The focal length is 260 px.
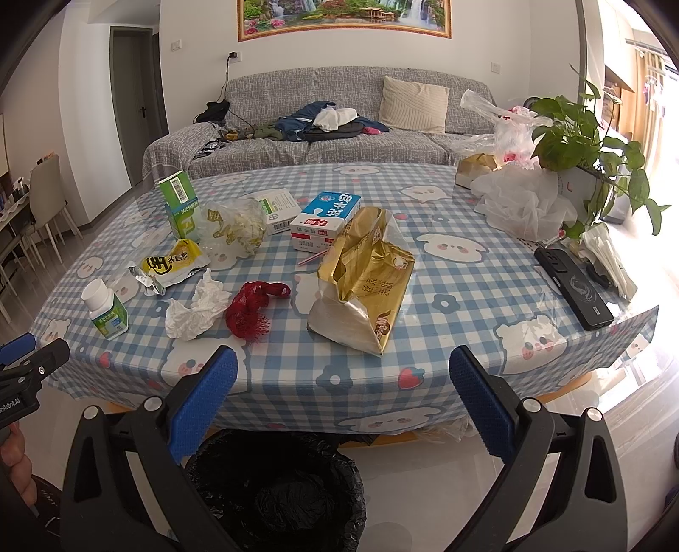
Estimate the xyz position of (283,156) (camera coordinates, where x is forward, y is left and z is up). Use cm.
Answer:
(106.7, 28.1, 54.1)

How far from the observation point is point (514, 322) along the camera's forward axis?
246 mm

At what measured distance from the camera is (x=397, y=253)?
32.0 centimetres

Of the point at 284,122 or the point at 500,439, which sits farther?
the point at 284,122

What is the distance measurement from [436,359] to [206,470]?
1.312ft

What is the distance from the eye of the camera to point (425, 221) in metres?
0.412

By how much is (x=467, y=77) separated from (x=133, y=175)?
3.677 metres

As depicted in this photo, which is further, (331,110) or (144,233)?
(331,110)

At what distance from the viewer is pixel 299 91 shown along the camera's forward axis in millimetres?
1371

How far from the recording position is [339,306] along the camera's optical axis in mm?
195

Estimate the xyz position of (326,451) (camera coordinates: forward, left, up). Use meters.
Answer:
(0.316, 0.029, -0.252)

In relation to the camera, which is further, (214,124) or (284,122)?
(214,124)

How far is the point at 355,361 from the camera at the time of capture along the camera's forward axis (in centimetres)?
22.2

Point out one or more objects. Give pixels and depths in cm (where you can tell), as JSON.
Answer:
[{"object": "crumpled tissue", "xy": [198, 308], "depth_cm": 22.3}, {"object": "bin", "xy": [276, 488]}]

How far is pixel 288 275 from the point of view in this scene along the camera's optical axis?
1.022 feet

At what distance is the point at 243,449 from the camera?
1.159 feet

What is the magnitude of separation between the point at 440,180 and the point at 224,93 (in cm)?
174.3

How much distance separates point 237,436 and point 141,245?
1.260 feet
